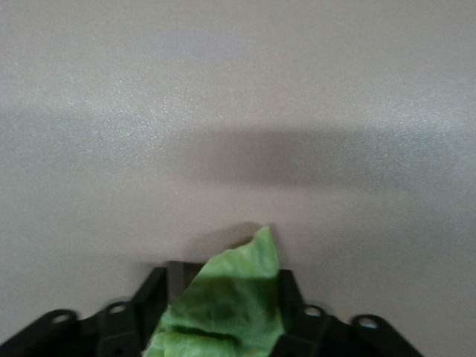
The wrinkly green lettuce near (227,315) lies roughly 2.1 cm from the fingertips.
